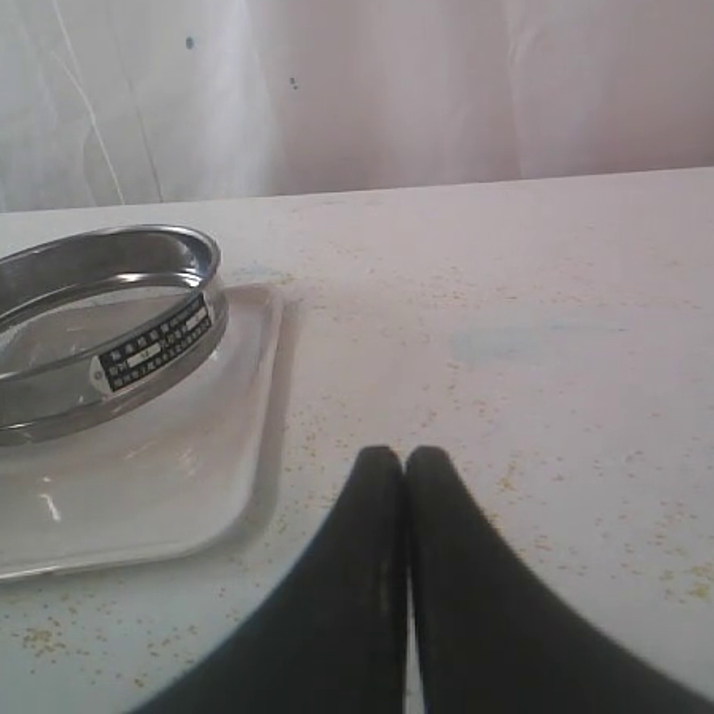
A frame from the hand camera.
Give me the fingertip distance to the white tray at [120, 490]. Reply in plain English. Distance from the fingertips to the white tray at [120, 490]: 334 millimeters.
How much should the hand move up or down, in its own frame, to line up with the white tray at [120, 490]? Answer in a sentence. Move the gripper 165 millimeters down.
